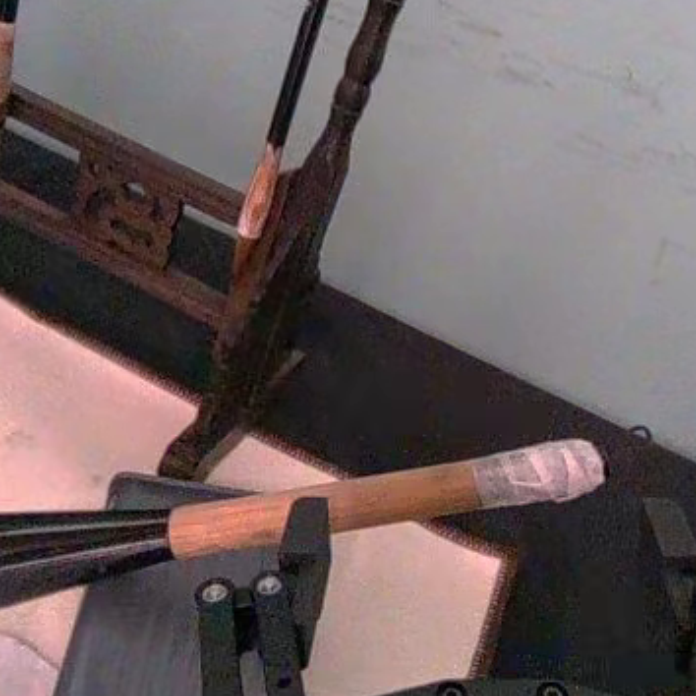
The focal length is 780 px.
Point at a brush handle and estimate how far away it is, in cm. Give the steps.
Position in the image: (557, 472)
Edges: (169, 530), (603, 464)
Apparent size = √((603 - 169)² + (530 - 464)²) = 439 px
Real size ≈ 11.4 cm
Distance = focal length · real size / apparent size = 780 · 11.4 / 439 = 20.3 cm
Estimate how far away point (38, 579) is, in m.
0.192
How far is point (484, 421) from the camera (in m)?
0.424
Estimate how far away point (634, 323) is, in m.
0.454
